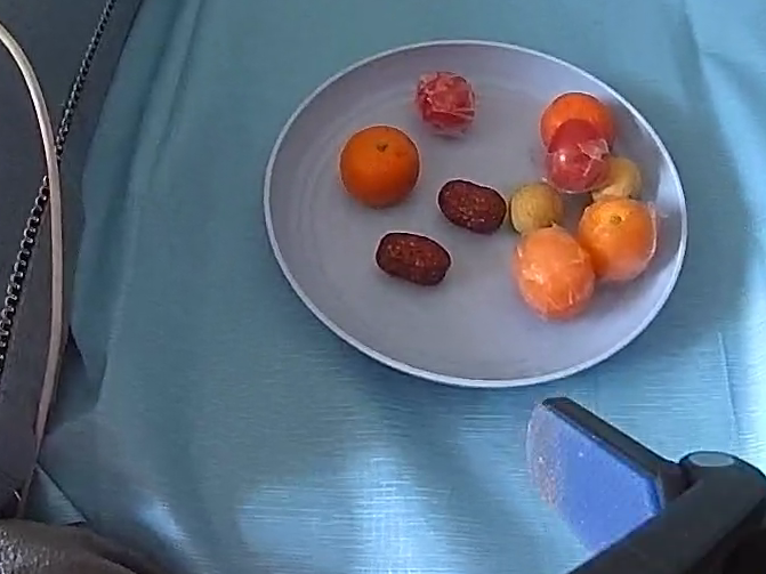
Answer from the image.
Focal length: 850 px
Prompt: Suppose a light puff of air blows the red fruit at (577, 164) slightly toward the camera's left. Do the red fruit at (577, 164) and the orange at (380, 164) end up further apart or closer together?
Response: closer together

Prompt: With x increasing rightward in the image, would sorting the list [the orange at (380, 164), the red fruit at (577, 164)] by descending x leave it unchanged?
Response: no

